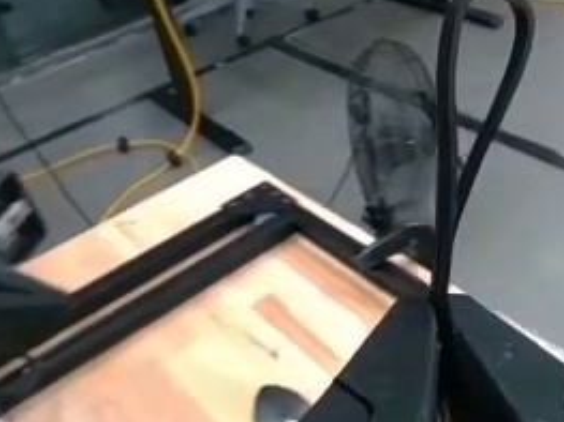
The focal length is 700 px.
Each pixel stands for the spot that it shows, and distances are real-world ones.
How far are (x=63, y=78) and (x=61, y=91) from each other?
177 millimetres

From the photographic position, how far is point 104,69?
3690mm

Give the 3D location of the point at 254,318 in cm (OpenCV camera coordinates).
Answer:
(-2.3, 9.7, 63.8)

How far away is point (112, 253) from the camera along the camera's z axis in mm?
754

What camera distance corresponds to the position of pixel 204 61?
3544 millimetres

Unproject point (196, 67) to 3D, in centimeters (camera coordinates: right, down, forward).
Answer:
(-41.1, -71.5, 351.6)

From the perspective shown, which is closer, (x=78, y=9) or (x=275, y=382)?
(x=275, y=382)

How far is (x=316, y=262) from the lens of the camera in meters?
0.680

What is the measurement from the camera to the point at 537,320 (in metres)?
1.728

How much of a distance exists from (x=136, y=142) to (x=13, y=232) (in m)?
2.552

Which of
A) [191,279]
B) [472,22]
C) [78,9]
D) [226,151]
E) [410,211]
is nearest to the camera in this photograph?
[191,279]

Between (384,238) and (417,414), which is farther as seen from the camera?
(384,238)

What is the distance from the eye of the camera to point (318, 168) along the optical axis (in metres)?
2.547

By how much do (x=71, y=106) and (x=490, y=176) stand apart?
2.043 meters

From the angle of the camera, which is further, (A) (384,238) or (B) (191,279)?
(B) (191,279)

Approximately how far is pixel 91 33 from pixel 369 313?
3.899 m

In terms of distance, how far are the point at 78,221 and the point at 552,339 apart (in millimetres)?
1684

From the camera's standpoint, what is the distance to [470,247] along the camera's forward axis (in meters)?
2.018

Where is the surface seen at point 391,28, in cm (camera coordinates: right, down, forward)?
(56.6, -93.4, 348.9)

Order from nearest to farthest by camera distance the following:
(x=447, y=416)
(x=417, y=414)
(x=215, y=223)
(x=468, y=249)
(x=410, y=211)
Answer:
(x=417, y=414)
(x=447, y=416)
(x=215, y=223)
(x=410, y=211)
(x=468, y=249)

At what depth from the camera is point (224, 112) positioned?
3044 millimetres

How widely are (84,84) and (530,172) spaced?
229.1 centimetres

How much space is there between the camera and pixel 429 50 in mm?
3201
